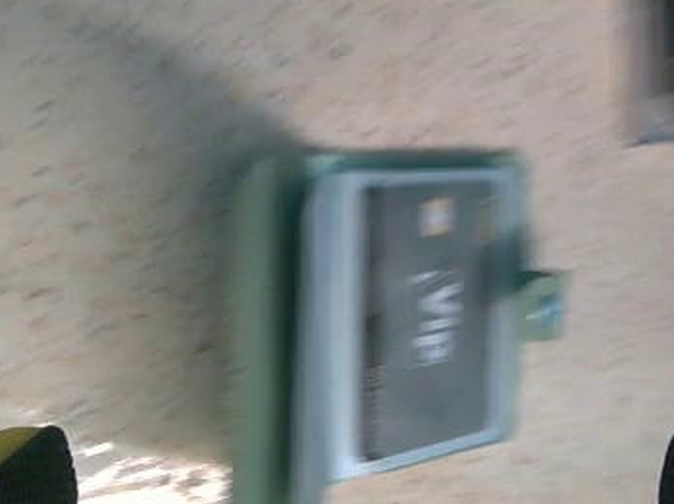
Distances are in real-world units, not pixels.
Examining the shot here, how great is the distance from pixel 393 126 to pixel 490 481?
0.454 ft

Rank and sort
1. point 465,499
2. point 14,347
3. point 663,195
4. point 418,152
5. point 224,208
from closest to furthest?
point 14,347 → point 224,208 → point 418,152 → point 465,499 → point 663,195

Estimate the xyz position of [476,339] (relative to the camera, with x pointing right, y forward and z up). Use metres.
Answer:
(0.047, 0.252, -0.029)

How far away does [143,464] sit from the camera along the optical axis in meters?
0.210

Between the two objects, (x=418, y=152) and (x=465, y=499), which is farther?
(x=465, y=499)

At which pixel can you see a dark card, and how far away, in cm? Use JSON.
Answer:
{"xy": [422, 310], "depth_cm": 23.7}

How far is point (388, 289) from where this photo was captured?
0.230m

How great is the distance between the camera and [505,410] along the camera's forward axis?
26.7 cm

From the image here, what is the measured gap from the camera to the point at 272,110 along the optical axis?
0.699ft

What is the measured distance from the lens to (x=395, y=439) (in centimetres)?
24.0

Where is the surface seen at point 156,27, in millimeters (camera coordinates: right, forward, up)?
(-47, 192, 58)

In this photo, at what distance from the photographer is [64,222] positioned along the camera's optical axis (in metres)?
0.189

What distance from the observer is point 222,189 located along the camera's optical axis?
209 mm

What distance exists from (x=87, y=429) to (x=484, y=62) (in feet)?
0.549

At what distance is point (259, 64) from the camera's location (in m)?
0.209

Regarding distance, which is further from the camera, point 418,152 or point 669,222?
point 669,222

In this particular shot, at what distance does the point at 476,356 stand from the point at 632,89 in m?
0.128
